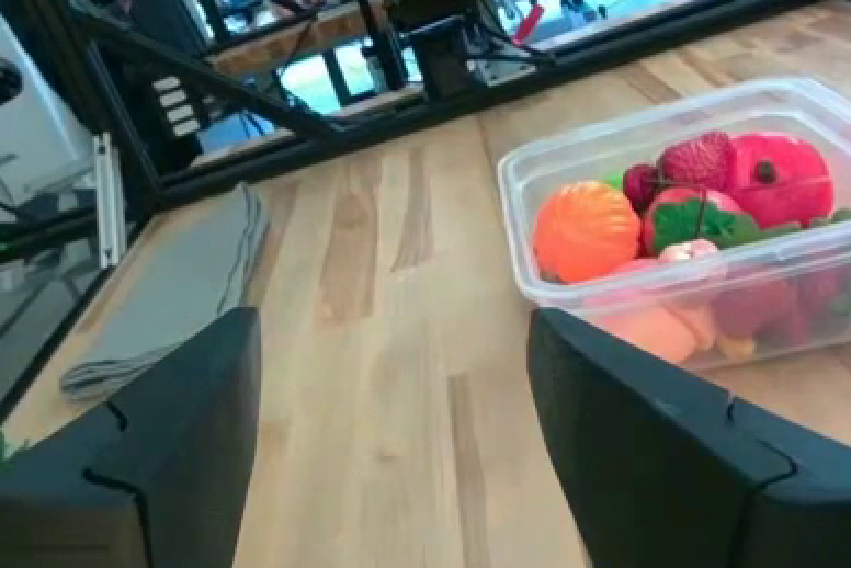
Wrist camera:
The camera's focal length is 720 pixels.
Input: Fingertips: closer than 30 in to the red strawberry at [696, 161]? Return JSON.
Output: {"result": true}
